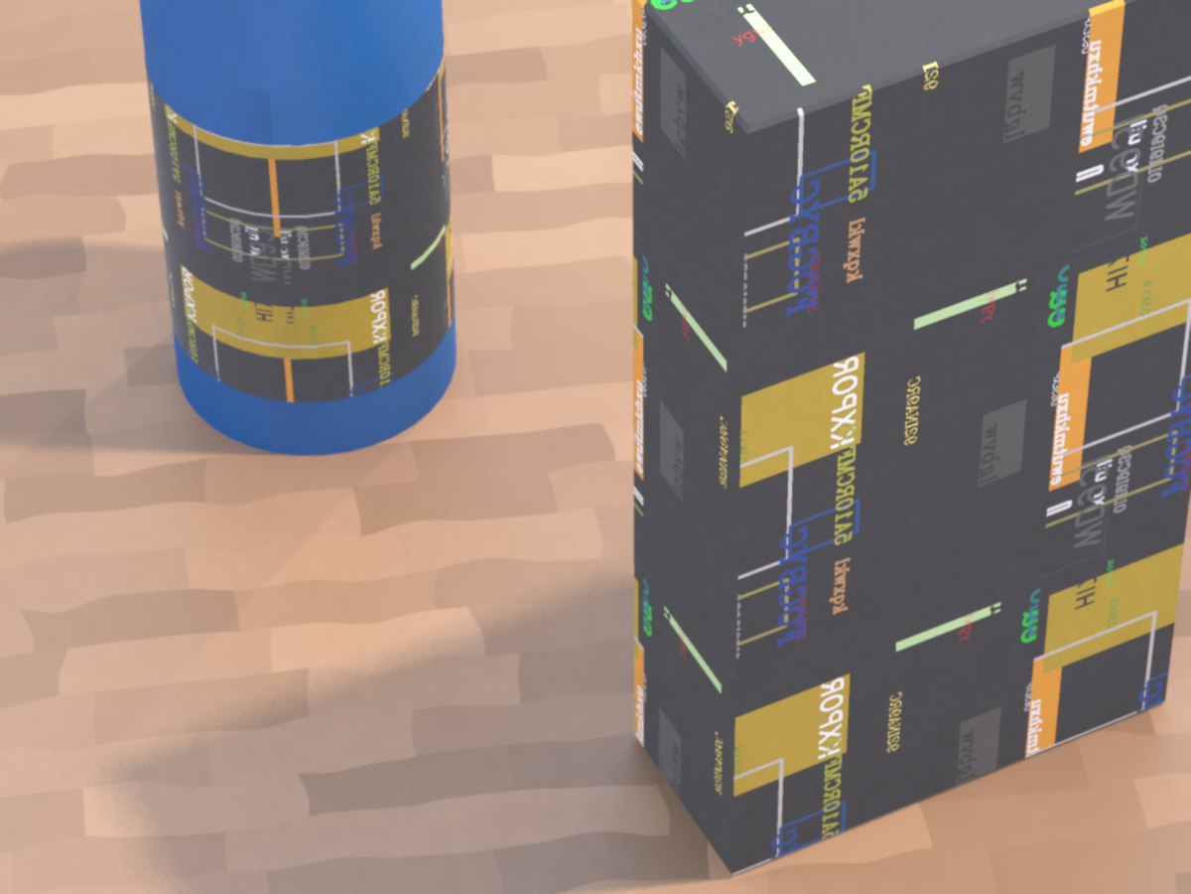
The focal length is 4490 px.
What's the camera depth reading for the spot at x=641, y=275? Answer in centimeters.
Approximately 75.7 cm
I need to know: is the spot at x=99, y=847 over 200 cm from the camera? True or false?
False
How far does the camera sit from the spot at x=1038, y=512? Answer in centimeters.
Approximately 79.1 cm
